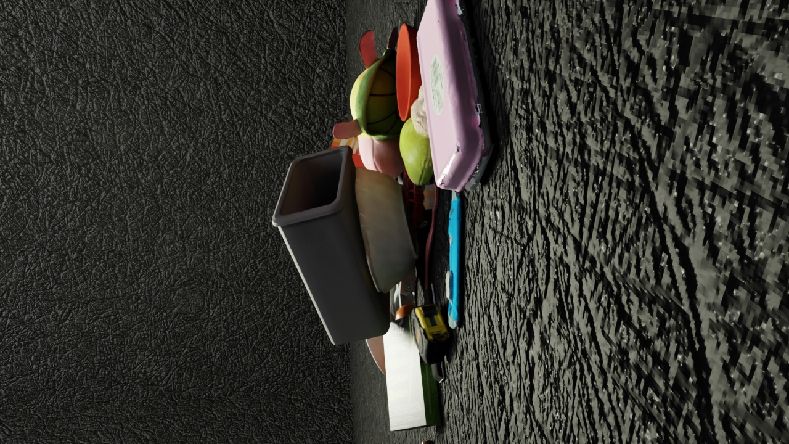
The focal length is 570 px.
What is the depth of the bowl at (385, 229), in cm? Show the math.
Edges: (364, 168), (388, 292)
Physical span ~ 18.5 cm
Span in the image = sqrt((388 - 364)**2 + (292 - 168)**2) = 126 px
Depth = focal length * physical span / span in the image = 570 * 18.5 / 126 = 83.7 cm
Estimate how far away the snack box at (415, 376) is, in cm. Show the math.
Edges: (394, 322), (403, 430)
Physical span ~ 14.9 cm
Span in the image = sqrt((403 - 394)**2 + (430 - 322)**2) = 108 px
Depth = focal length * physical span / span in the image = 570 * 14.9 / 108 = 78.6 cm
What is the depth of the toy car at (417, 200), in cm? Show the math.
Edges: (407, 174), (410, 226)
Physical span ~ 7.0 cm
Span in the image = sqrt((410 - 407)**2 + (226 - 174)**2) = 52 px
Depth = focal length * physical span / span in the image = 570 * 7.0 / 52 = 76.7 cm
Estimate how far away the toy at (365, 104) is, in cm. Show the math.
Edges: (365, 32), (371, 170)
Physical span ~ 21.5 cm
Span in the image = sqrt((371 - 365)**2 + (170 - 32)**2) = 138 px
Depth = focal length * physical span / span in the image = 570 * 21.5 / 138 = 88.8 cm
